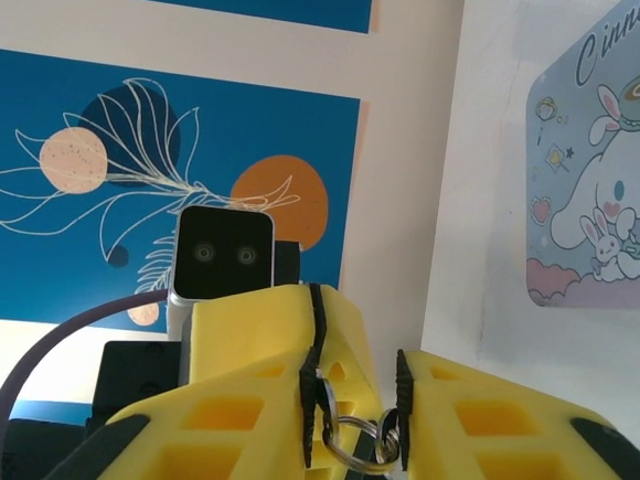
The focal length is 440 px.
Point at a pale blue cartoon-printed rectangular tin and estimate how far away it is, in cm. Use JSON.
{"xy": [616, 110], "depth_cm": 17.8}
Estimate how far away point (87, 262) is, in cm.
67.5
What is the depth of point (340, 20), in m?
0.698
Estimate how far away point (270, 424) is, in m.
0.062
